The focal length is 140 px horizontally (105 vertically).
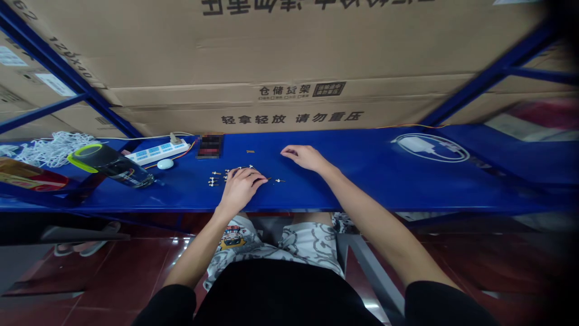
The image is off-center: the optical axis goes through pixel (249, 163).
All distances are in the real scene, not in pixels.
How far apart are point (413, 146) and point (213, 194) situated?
0.674 m

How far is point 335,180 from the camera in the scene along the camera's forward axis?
331 mm

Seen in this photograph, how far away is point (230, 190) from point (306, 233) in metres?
0.362

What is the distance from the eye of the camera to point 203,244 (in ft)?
1.001

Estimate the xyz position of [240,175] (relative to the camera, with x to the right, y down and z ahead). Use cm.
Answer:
(-2.3, 3.8, 35.4)

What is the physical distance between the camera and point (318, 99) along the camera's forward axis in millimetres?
434

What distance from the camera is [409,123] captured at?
54.2 cm

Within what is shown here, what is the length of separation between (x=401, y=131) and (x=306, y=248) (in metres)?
0.677

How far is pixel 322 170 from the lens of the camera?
13.67 inches

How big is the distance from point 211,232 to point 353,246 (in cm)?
41.9

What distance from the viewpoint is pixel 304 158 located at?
378 mm

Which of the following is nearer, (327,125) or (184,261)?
(184,261)

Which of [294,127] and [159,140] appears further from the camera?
[159,140]

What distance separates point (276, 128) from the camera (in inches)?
22.06

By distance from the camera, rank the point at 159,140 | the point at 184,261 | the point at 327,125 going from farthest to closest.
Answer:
the point at 159,140, the point at 327,125, the point at 184,261

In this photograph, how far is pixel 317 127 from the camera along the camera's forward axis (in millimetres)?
558

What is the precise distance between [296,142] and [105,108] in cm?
69.7

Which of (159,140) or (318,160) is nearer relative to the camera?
(318,160)

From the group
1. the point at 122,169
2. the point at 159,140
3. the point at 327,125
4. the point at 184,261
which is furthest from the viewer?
the point at 159,140

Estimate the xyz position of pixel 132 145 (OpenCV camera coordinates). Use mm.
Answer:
(-510, -104, 625)

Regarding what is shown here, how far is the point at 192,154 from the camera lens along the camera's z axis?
0.511 meters

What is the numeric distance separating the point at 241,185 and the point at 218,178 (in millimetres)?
118

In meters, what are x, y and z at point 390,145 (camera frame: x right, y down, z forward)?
(0.596, -0.101, 0.610)
